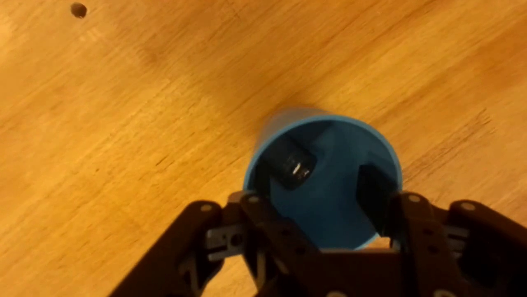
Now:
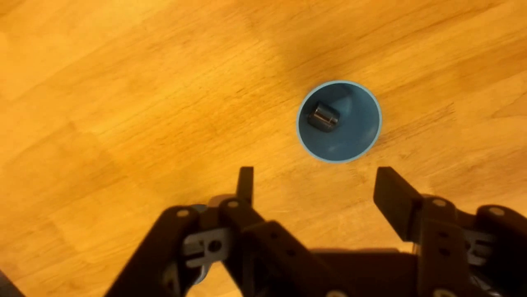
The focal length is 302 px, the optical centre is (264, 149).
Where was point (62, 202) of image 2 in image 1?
out of view
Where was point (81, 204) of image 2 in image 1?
out of view
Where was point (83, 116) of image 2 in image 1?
out of view
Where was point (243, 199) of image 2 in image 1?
on the gripper
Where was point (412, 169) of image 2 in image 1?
hidden
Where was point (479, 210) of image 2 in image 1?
on the gripper
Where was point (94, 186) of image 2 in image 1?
out of view
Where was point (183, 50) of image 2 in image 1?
[54, 120]
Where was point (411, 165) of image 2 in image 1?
hidden
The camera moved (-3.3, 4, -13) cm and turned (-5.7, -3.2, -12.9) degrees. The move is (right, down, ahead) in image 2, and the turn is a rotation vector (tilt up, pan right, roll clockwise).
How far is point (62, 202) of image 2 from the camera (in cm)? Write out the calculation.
Match in image 1: out of view, so can't triangulate
Depth ≈ 44.6 cm
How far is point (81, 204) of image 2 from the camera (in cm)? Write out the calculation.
Match in image 1: out of view, so can't triangulate
Depth ≈ 44.4 cm
